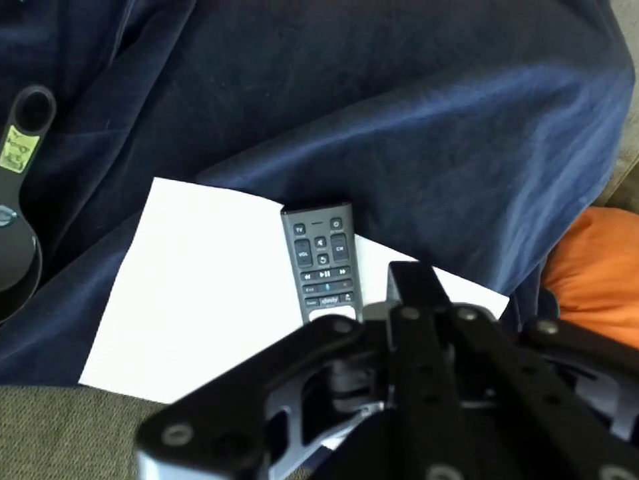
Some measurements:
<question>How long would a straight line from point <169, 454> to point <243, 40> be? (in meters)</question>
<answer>0.321 meters</answer>
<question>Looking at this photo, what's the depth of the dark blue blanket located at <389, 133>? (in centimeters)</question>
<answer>36.2 centimeters</answer>
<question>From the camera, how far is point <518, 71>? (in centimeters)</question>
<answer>35.8 centimeters</answer>
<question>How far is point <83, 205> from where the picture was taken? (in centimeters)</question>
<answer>35.1 centimeters</answer>
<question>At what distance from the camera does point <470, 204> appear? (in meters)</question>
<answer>0.377 meters</answer>
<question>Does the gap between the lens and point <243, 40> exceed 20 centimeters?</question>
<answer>yes</answer>
